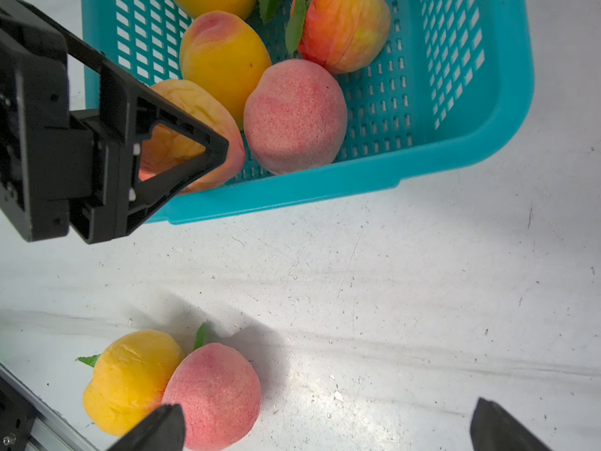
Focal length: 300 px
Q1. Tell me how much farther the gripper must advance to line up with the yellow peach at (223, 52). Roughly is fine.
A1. About 193 mm.

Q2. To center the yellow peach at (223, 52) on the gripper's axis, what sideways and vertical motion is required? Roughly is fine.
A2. Left by 77 mm, then up by 110 mm.

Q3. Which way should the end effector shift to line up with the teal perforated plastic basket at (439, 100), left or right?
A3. Right.

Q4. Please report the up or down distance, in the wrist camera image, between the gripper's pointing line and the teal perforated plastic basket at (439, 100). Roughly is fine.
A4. Up by 80 mm.

